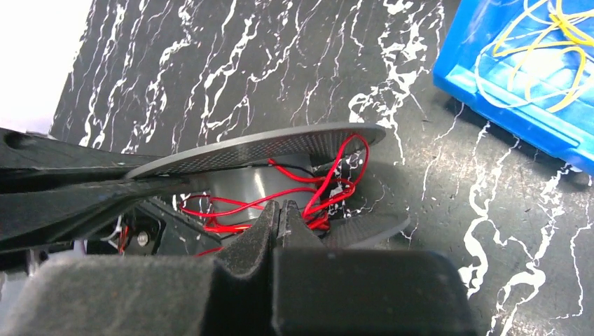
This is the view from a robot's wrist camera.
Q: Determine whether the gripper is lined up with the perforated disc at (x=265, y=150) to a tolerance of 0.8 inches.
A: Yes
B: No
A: A
